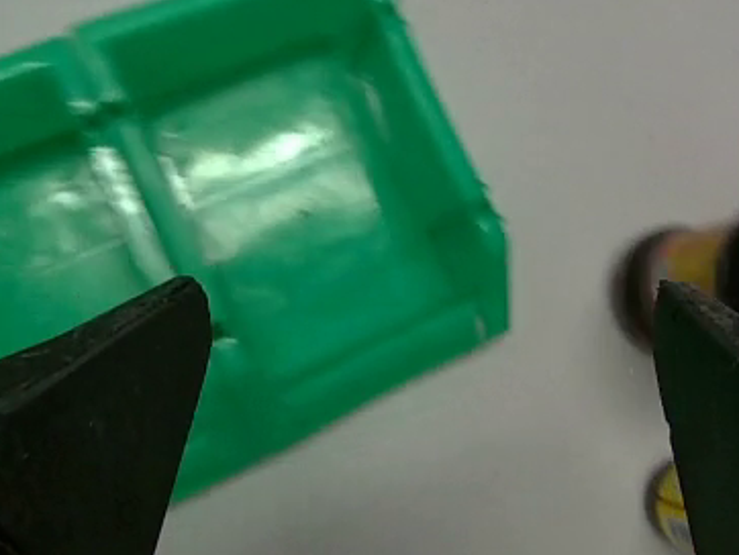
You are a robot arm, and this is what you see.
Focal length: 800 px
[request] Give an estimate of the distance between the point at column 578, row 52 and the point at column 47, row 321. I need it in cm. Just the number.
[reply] 29.0
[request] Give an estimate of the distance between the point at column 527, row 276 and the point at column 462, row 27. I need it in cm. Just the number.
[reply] 13.3
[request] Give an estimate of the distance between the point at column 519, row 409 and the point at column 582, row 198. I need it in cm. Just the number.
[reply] 11.2
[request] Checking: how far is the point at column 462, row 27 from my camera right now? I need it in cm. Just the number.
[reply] 40.4
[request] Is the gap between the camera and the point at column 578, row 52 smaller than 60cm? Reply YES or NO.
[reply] YES
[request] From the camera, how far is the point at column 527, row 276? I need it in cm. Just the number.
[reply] 40.0
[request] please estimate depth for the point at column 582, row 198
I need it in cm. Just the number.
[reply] 40.7
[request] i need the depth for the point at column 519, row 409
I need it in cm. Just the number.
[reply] 39.5
